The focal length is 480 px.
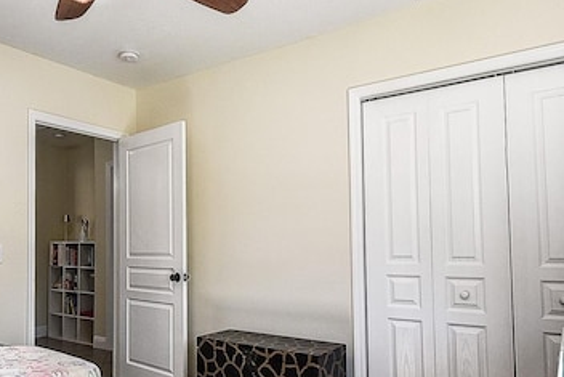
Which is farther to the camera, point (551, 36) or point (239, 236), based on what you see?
point (239, 236)

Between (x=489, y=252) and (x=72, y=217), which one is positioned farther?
(x=72, y=217)

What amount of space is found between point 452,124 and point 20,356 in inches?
97.8

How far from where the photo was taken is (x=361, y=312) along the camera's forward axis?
296 cm

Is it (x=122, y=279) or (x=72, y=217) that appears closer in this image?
(x=122, y=279)

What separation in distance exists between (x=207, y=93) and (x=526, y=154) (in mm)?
2161

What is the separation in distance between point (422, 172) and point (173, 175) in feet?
5.51

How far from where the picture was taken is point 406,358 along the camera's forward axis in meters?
2.84

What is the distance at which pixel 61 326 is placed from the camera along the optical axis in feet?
18.4

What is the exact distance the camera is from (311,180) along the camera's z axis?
3218mm

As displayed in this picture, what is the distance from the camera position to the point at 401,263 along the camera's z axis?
2.92 m

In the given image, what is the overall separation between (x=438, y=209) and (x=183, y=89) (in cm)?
214

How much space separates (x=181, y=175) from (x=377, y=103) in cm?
139

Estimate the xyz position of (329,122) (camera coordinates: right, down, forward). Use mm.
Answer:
(277, -402, 3205)

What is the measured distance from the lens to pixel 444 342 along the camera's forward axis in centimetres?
276

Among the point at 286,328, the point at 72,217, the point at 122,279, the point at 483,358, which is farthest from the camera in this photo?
the point at 72,217

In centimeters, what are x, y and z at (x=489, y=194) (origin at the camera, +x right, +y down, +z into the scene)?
(107, 5, 274)

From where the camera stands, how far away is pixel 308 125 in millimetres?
3281

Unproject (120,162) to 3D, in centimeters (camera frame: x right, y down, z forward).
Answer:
(-135, -21, 389)

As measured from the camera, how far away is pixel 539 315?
257cm

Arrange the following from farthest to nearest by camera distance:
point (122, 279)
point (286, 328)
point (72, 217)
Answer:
1. point (72, 217)
2. point (122, 279)
3. point (286, 328)

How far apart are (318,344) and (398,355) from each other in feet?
1.53

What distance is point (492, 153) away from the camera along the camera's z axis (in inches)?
109
